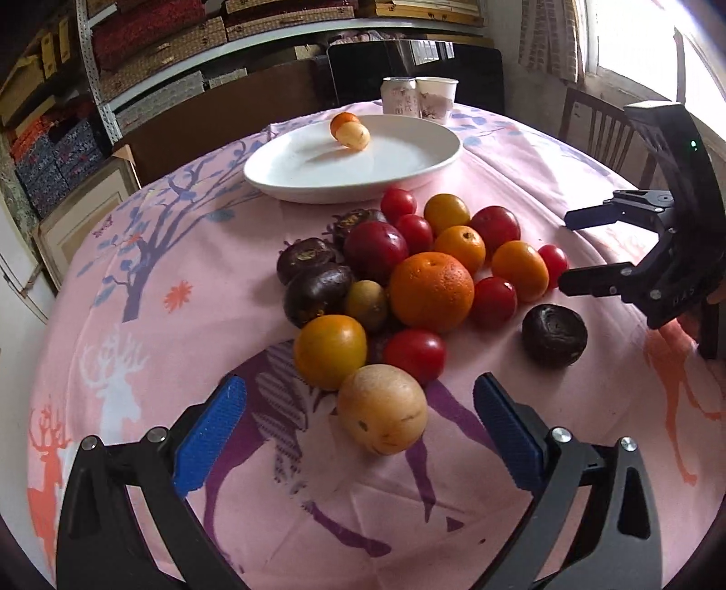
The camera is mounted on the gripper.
Measured from the camera, the point at (522, 297) is 15 cm away.
The camera sees the point at (422, 161) at a depth of 29 cm.
The point at (333, 377) sits 13 cm from the camera.
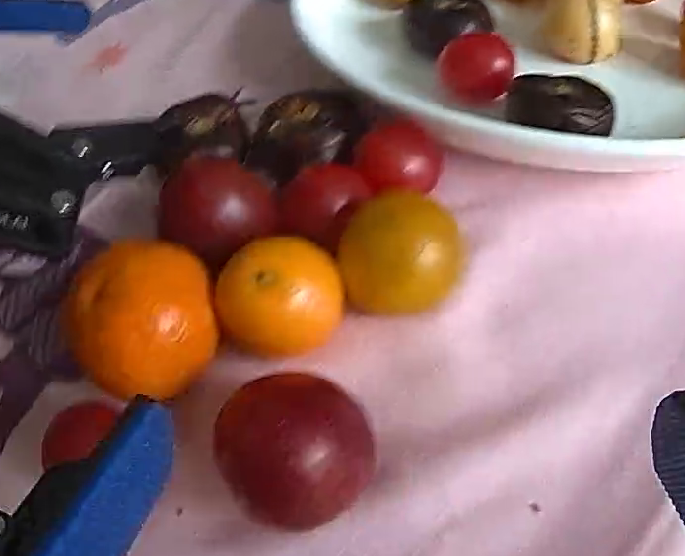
Measured from the camera, the point at (477, 177) is 22 cm away.
The camera sees the point at (431, 516) at a depth of 15 cm.
The point at (561, 67) sits 25 cm from the camera.
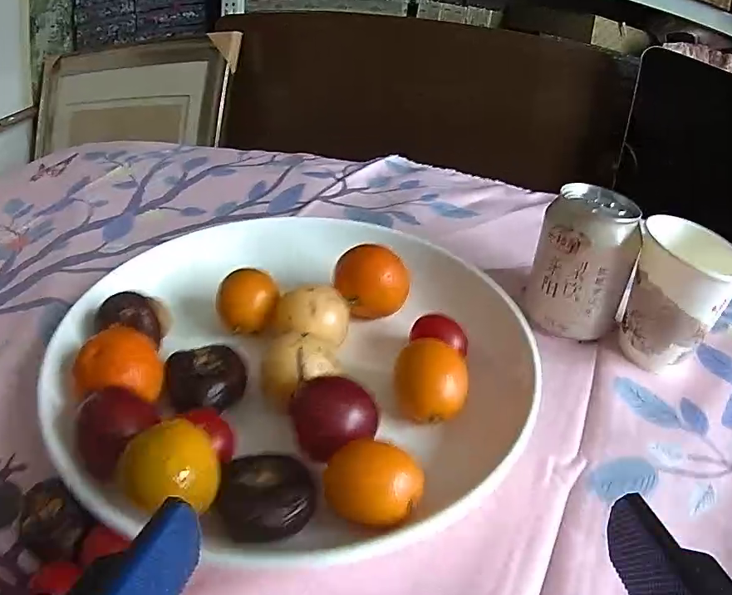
Measured from the camera, the point at (673, 59) is 75 cm away.
The camera sees the point at (146, 493) at a depth of 16 cm.
The point at (307, 525) sits 18 cm from the camera.
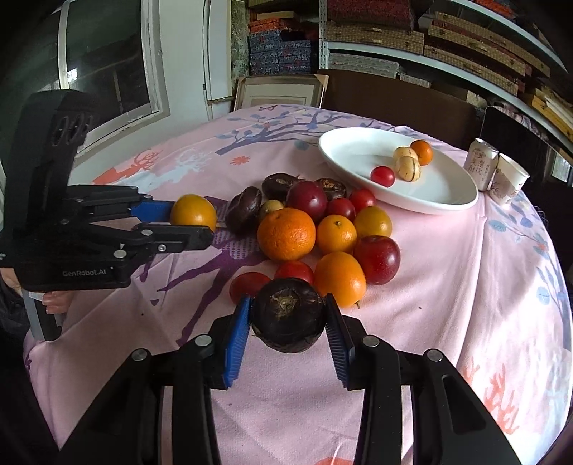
Measured from the camera, the point at (153, 137) is 104 cm away.
The camera sees the point at (409, 374) at a depth of 6 cm.
The point at (100, 240) sits 9 cm from the camera.
